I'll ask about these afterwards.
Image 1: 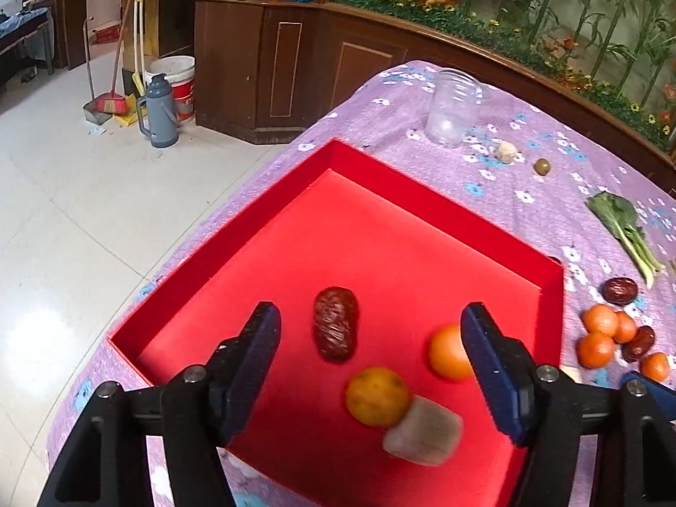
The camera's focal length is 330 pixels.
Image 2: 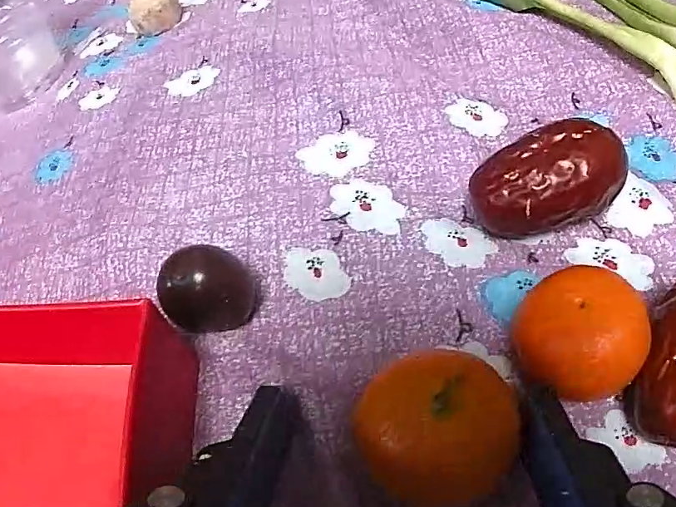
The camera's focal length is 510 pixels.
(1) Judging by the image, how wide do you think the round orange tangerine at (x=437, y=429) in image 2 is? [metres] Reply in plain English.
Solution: I'd put it at 0.034 metres.
